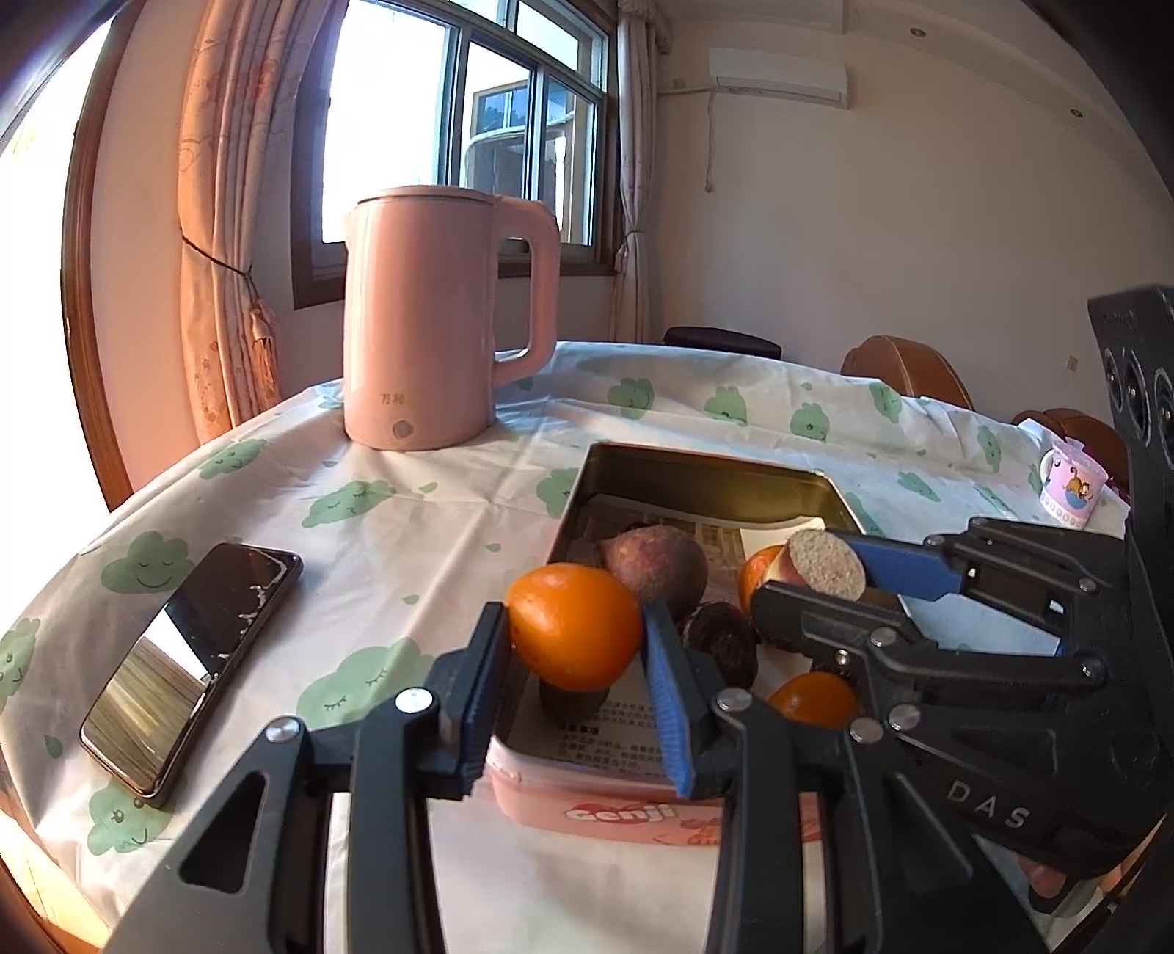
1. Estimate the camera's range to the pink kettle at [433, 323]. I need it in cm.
Maybe 31.4cm.
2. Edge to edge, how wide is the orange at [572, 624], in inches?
About 1.4in, judging by the image.
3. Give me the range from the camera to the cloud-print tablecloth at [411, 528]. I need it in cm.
25.5cm.
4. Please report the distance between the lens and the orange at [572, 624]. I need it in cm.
It's roughly 10.5cm from the lens.
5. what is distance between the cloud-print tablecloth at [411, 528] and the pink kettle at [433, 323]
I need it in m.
Somewhere around 0.165m.
